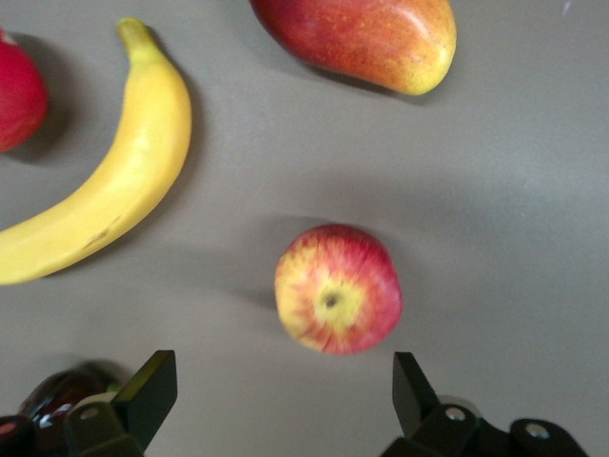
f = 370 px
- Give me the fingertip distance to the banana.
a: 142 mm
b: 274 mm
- a
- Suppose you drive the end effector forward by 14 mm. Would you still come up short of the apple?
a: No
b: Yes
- b
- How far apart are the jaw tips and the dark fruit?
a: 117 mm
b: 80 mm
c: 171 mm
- c
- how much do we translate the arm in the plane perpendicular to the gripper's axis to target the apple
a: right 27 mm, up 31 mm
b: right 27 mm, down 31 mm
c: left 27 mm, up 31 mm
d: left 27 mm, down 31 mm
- a
